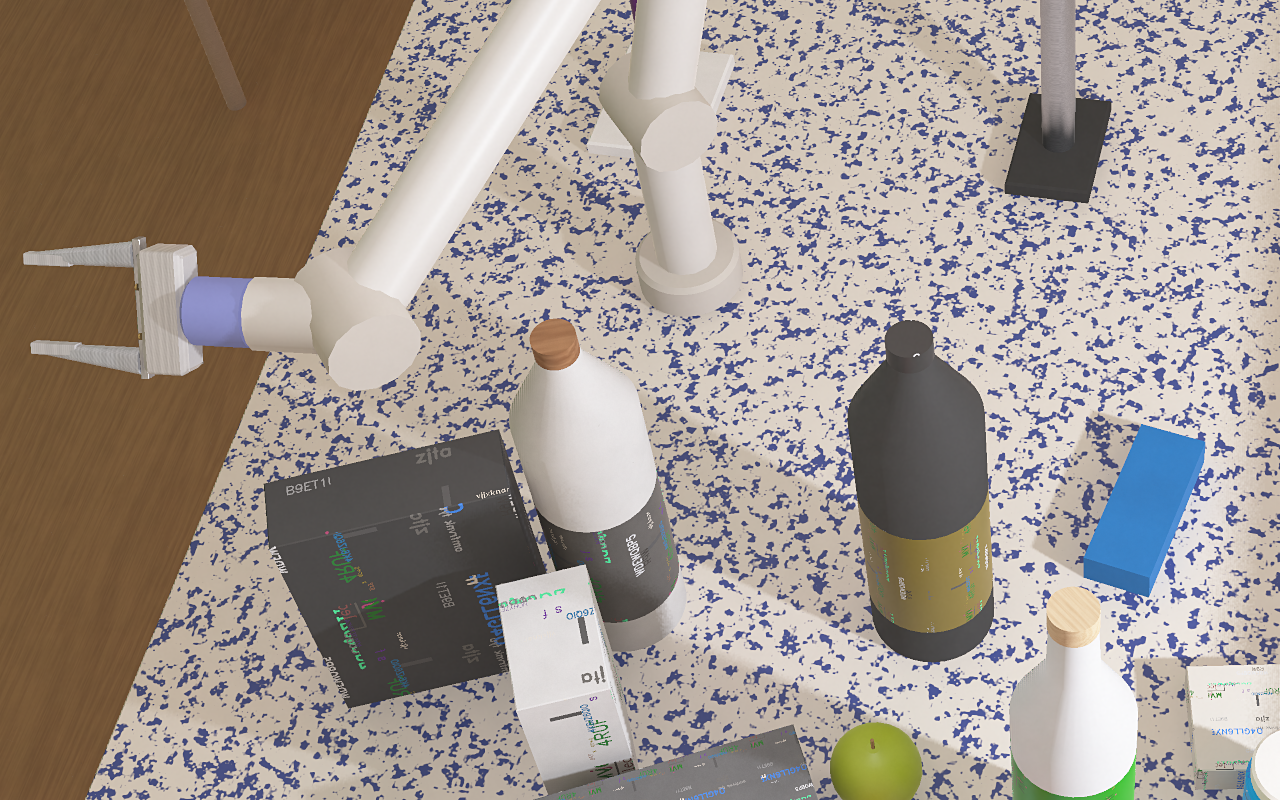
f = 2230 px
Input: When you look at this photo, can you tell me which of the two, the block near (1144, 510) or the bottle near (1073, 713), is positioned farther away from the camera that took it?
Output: the block
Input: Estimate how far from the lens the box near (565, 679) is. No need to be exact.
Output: approximately 5 ft
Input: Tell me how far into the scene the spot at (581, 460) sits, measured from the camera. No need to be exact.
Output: approximately 5 ft
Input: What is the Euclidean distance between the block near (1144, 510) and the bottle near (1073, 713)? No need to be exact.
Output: approximately 1 ft
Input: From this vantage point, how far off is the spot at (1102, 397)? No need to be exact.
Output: approximately 6 ft
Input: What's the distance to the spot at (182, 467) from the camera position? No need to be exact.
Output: approximately 9 ft
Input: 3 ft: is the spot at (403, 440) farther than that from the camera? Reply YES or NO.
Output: YES
